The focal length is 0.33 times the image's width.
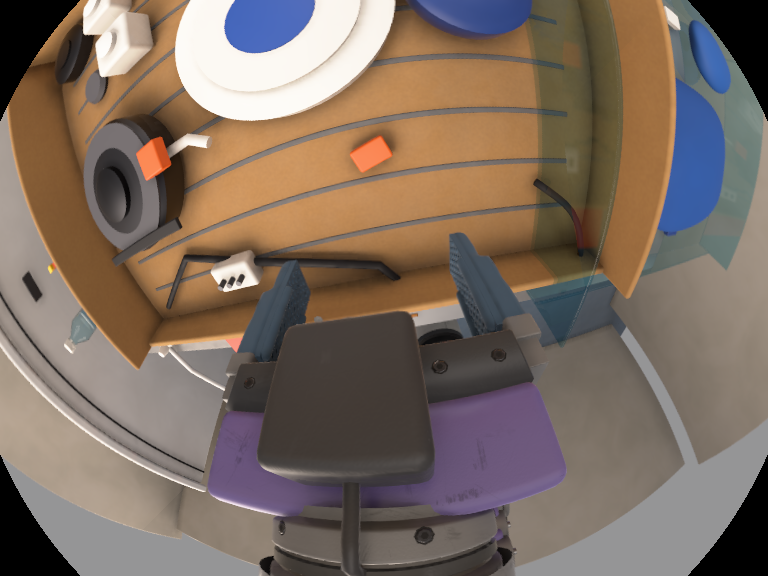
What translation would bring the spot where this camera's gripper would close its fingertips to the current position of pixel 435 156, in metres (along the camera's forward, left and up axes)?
(0.135, -0.073, 0.156)

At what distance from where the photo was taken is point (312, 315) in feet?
1.206

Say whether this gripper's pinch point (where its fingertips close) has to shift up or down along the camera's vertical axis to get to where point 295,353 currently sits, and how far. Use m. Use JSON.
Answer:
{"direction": "down", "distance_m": 0.029}

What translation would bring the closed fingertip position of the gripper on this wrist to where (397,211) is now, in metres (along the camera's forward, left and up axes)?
(0.183, -0.025, 0.092)

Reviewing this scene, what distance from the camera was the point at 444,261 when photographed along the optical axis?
0.396m

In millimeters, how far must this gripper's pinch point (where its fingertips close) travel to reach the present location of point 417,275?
243

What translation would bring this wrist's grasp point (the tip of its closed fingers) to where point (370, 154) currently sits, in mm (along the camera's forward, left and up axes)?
(114, 10, 144)

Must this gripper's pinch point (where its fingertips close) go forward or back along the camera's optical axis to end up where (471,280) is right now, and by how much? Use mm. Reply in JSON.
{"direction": "back", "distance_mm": 48}

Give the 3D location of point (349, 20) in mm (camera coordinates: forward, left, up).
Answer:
(155, 36, 280)

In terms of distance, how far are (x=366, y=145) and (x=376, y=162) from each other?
2.5 centimetres

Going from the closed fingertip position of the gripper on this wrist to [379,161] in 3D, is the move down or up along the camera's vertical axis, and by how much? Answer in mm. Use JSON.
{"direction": "up", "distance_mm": 137}

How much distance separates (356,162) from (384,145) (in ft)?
0.130

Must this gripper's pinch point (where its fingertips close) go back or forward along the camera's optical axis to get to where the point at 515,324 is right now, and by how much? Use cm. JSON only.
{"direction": "back", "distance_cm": 7.5}

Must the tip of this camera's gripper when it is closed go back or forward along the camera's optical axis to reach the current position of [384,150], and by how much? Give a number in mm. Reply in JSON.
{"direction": "forward", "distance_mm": 111}

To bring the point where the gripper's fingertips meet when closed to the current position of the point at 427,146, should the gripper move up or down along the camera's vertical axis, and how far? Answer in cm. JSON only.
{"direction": "up", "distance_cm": 16.5}

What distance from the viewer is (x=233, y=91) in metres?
0.196

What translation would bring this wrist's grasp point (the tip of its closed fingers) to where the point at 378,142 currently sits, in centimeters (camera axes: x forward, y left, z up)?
(10.5, 0.1, 15.6)

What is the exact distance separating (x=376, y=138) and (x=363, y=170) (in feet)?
0.141

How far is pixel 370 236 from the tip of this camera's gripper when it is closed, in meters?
0.215

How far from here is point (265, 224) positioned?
1.115 ft
